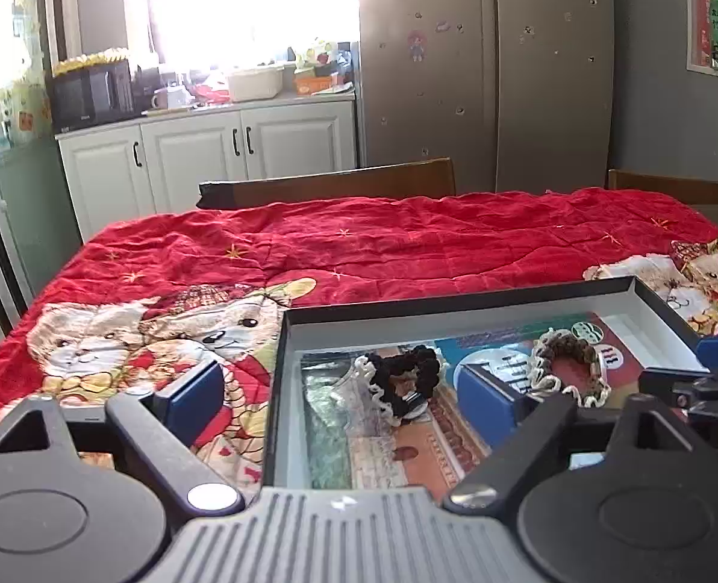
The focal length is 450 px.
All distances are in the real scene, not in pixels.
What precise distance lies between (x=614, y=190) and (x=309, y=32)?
5.698 ft

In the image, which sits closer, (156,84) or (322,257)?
(322,257)

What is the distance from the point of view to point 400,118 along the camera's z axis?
52.83 inches

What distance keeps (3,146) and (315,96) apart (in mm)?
1426

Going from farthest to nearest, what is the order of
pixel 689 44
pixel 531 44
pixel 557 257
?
pixel 531 44
pixel 689 44
pixel 557 257

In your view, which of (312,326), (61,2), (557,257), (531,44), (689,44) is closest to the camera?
(312,326)

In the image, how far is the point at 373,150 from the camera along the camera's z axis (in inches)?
54.83

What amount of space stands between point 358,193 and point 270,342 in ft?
1.600

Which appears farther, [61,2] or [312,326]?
[61,2]

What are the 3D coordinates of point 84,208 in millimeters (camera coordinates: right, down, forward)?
(-1290, -370, 1796)

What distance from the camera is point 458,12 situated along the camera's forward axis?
117.0 centimetres

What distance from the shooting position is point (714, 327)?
12.85 inches

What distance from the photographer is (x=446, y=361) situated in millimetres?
331

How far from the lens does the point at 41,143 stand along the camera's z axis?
65.03 inches

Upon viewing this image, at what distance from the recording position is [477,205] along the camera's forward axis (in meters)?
0.601

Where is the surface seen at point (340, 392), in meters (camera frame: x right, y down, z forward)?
(-0.013, 0.071, 0.308)

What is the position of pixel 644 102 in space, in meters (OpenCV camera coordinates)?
(0.994, -0.630, 1.216)

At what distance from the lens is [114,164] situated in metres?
1.696

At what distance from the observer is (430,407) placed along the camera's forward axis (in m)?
0.295

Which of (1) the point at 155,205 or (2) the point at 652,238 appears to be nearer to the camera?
(2) the point at 652,238

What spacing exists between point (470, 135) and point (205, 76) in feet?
4.123

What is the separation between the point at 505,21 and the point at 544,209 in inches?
38.01

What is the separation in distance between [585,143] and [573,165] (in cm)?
9.6
